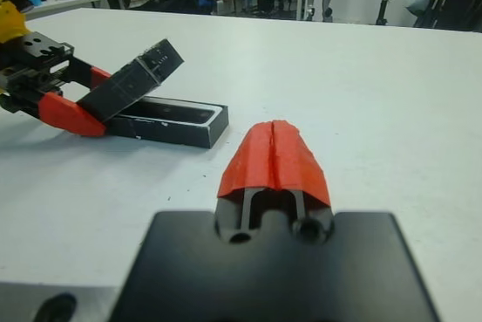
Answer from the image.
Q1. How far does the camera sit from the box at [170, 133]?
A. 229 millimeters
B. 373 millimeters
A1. A

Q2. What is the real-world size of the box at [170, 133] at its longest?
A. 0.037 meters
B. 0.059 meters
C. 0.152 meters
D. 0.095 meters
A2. D

